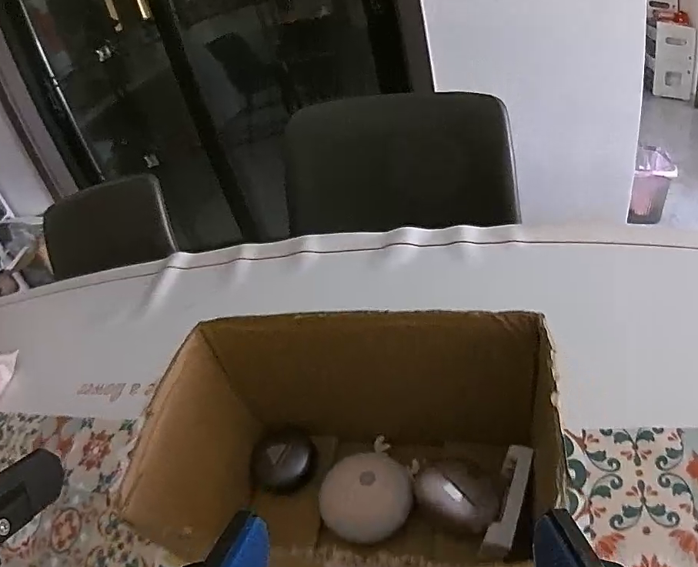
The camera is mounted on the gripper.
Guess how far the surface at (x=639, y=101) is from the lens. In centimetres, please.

Roughly 112.9 cm.

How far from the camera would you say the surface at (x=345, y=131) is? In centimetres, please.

Roughly 75.1 cm.

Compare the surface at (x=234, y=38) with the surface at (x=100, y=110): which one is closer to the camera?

The surface at (x=234, y=38).

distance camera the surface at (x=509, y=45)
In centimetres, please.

Roughly 113.9 cm.

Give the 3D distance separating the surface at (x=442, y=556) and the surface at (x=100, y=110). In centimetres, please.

Roughly 197.5 cm.

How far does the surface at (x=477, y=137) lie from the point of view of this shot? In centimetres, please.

Roughly 68.9 cm.

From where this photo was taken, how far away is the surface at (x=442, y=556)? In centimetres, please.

Roughly 28.8 cm.

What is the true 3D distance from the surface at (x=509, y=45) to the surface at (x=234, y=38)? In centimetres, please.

Roughly 82.9 cm.

